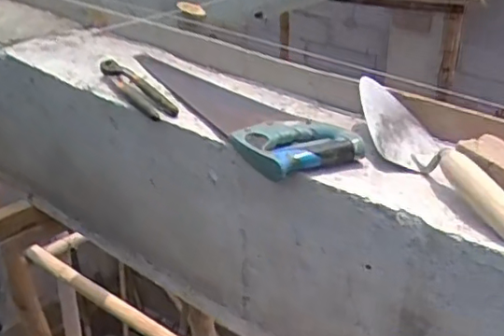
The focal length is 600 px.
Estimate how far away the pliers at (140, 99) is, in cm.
93.3
